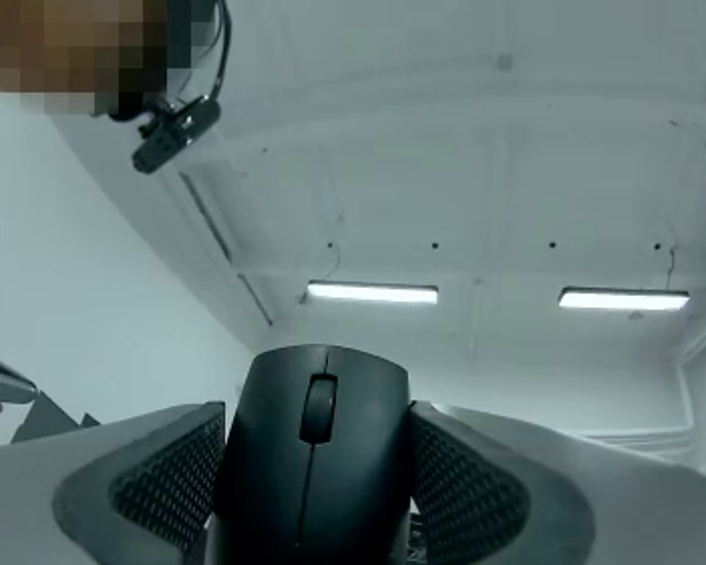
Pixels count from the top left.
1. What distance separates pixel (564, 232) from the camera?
About 97.3in.
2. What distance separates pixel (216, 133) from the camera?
About 95.8in.
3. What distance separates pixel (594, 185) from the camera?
About 82.1in.
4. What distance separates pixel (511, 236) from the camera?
About 104.1in.
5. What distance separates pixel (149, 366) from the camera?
About 93.1in.
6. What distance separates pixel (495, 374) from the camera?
About 135.3in.
